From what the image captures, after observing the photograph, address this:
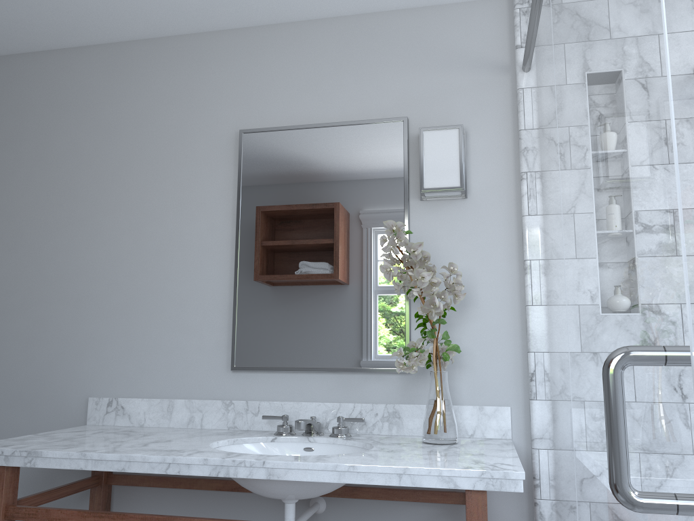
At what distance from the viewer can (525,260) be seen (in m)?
2.15

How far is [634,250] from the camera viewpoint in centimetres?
258

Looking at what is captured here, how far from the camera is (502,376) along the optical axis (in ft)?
7.00

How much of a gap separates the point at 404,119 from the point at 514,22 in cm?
55

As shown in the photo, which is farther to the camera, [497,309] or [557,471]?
[557,471]

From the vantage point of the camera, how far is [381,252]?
2271mm

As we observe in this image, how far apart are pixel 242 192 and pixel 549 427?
5.73ft

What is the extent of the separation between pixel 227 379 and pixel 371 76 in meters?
1.33

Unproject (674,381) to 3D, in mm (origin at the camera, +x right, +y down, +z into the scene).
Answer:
(1219, 450, 2236)

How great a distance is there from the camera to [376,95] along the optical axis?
7.88 feet

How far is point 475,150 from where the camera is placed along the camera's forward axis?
7.49ft

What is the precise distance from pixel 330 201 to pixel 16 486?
142 cm

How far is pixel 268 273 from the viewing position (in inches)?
92.6

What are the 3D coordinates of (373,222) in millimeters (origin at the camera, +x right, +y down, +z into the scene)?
(100, -144, 2296)

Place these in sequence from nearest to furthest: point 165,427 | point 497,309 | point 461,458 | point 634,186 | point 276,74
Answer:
point 461,458, point 497,309, point 165,427, point 276,74, point 634,186

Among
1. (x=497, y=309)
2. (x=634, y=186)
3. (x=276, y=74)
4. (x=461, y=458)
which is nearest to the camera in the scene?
(x=461, y=458)

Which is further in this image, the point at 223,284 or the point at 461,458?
the point at 223,284

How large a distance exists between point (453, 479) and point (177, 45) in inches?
83.6

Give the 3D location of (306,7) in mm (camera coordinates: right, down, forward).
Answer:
(-163, -1022, 2434)

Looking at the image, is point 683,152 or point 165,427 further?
point 683,152

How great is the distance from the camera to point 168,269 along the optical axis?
8.13 ft

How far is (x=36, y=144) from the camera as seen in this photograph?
2.71m

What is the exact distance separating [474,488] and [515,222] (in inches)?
41.2
